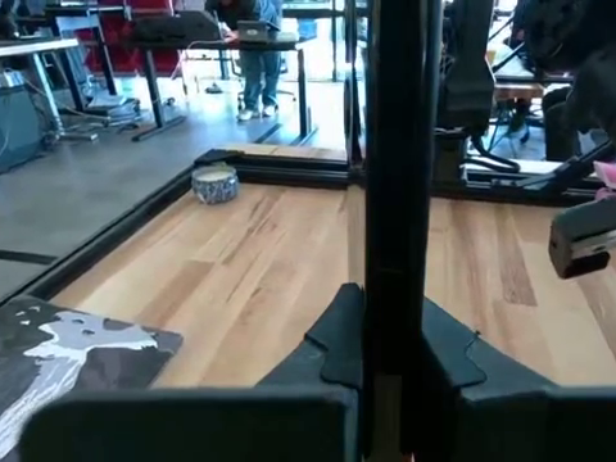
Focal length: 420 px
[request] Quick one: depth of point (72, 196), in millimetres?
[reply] 2804 mm
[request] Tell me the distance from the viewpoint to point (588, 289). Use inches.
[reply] 14.9 in
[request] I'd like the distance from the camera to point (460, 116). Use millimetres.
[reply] 513 mm
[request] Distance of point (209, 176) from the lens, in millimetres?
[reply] 585 mm
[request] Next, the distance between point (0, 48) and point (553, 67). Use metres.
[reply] 3.757 m
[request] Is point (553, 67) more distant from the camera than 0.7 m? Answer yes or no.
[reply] no
